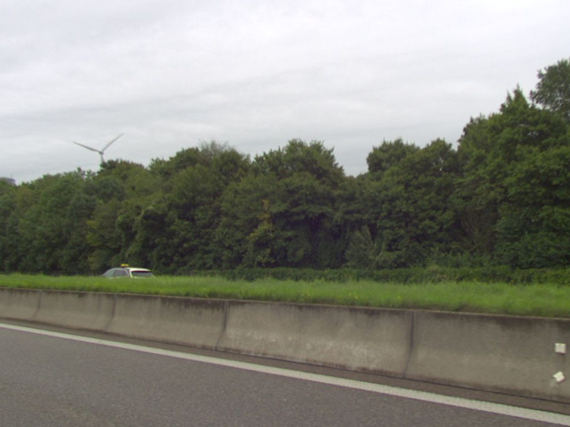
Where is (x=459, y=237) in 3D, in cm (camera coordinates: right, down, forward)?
(1361, 185, 4332)

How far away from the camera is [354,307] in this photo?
7.44 metres

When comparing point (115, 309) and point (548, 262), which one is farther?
point (548, 262)

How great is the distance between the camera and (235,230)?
5452cm

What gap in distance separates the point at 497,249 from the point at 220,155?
4494 centimetres

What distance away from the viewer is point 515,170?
38.1 meters

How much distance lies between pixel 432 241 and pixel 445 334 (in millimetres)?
36717

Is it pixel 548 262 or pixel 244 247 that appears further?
pixel 244 247

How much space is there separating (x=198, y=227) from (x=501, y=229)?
31532 mm

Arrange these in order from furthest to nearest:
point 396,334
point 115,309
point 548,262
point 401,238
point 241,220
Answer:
1. point 241,220
2. point 401,238
3. point 548,262
4. point 115,309
5. point 396,334

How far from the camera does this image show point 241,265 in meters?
54.9

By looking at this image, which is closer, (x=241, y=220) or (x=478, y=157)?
(x=478, y=157)

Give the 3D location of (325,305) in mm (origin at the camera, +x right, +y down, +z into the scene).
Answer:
(584, 1278, 7907)

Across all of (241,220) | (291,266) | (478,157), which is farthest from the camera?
(241,220)

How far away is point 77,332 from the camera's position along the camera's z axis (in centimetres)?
1196

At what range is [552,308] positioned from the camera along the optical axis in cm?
593

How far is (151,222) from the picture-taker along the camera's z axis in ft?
205

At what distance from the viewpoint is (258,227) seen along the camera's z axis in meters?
54.2

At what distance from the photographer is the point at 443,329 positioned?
21.3ft

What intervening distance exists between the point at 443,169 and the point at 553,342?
39.8 m

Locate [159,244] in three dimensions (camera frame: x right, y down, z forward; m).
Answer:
(-13.84, 3.41, 61.97)

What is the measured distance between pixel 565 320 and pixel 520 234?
3247 cm

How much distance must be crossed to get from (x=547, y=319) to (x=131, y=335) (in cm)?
758
